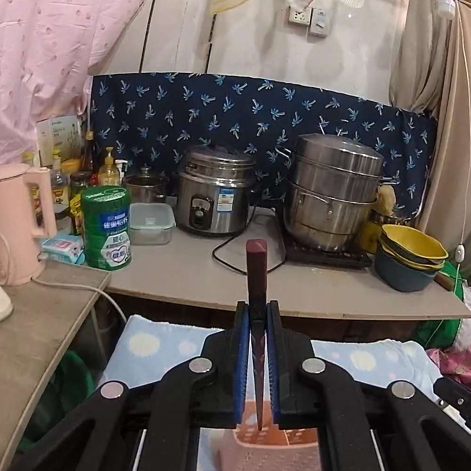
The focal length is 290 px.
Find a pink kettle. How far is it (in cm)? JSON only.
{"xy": [14, 230], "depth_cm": 43.6}
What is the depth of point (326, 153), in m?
0.739
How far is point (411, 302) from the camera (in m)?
0.745
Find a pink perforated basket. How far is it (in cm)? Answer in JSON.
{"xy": [270, 460], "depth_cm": 24.6}
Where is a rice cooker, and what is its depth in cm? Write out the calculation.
Location: (216, 197)
Edges: (178, 186), (247, 197)
Apparent size = sqrt((247 - 178)^2 + (197 - 186)^2) = 70 px
Physical size: about 21.8 cm
Depth = focal length * physical size / apparent size = 290 * 21.8 / 70 = 90.3 cm
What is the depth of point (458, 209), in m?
1.001
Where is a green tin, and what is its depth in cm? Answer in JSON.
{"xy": [106, 230], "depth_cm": 59.9}
